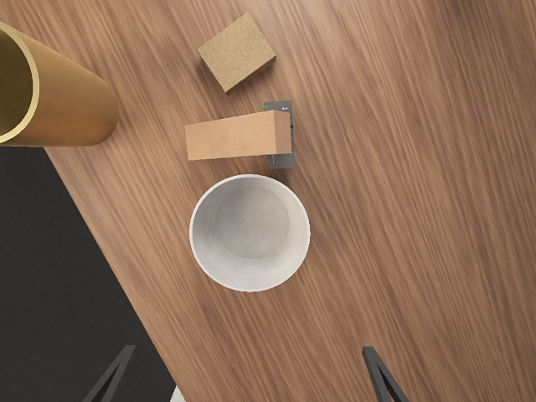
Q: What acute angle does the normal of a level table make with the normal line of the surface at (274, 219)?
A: 0 deg
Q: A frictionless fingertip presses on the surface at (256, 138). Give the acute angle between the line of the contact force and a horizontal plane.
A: 56 deg
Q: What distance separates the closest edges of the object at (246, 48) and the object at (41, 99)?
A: 116 millimetres
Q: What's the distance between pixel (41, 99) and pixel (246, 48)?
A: 210 millimetres
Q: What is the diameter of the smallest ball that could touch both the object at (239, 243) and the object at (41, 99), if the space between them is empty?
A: 141 millimetres
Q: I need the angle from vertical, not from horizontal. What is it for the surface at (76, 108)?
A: 2 deg
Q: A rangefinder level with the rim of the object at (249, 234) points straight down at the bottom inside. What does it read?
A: 59 millimetres
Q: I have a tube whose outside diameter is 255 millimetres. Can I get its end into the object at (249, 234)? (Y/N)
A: N
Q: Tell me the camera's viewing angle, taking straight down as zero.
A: 8 deg
